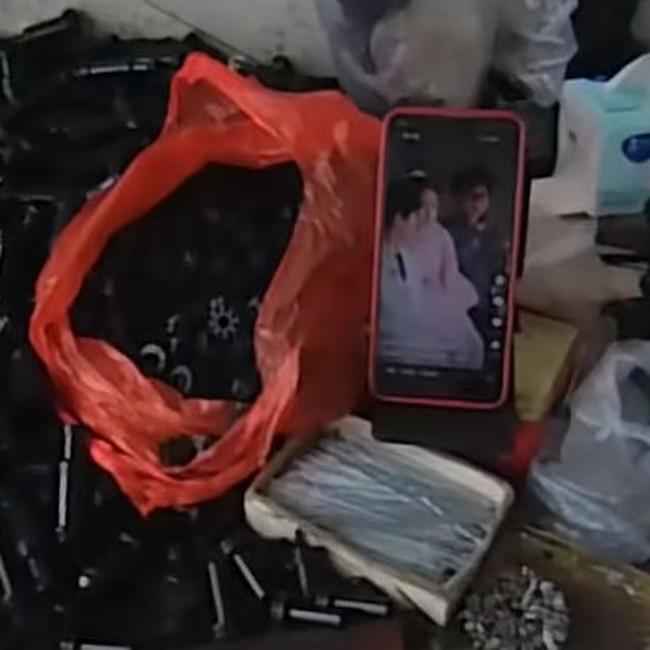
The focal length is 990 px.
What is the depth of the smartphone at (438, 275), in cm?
54.6
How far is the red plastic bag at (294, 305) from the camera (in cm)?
59.3
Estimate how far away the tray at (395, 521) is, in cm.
54.6
